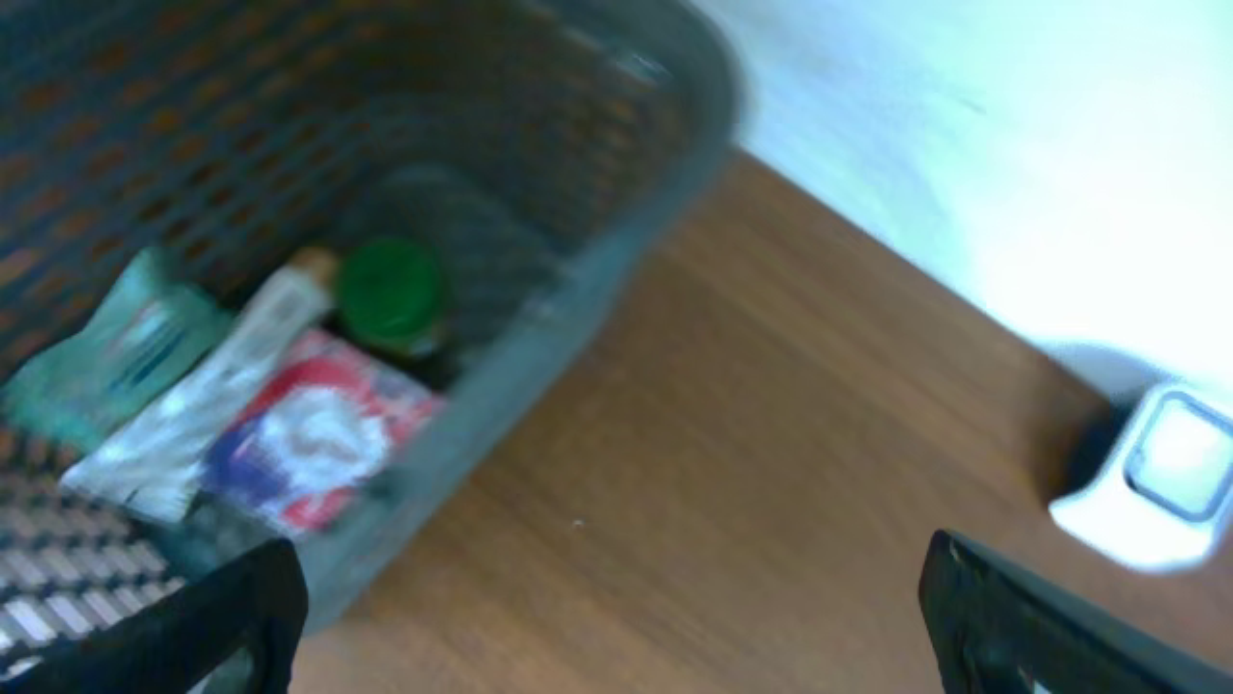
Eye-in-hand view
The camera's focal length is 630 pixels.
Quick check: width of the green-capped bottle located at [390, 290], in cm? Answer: I'd estimate 7.1 centimeters.
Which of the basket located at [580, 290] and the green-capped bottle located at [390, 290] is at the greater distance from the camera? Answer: That's the green-capped bottle.
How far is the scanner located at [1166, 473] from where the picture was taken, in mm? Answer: Approximately 480 millimeters.
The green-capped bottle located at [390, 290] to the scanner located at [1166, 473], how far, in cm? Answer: That's roughly 59.8 centimeters.
